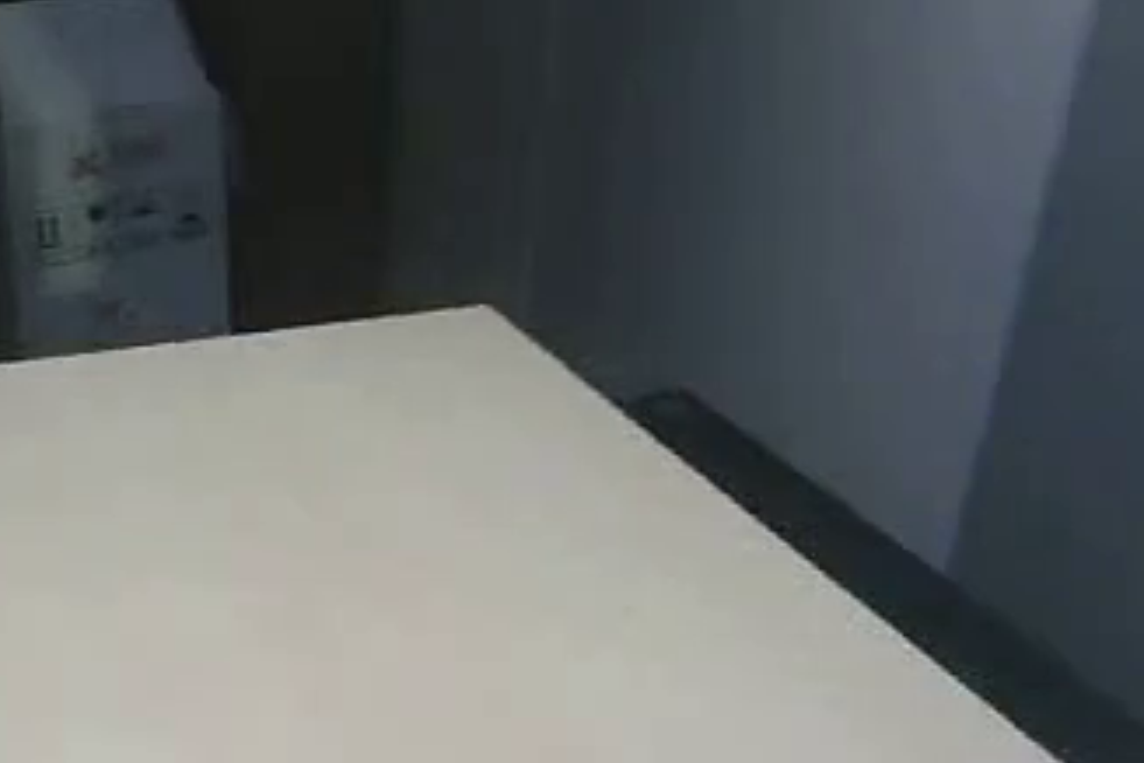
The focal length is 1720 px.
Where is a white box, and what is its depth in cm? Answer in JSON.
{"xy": [106, 103], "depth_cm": 150.3}
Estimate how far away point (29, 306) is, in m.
1.564
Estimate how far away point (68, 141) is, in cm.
150.8
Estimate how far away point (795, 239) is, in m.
1.194
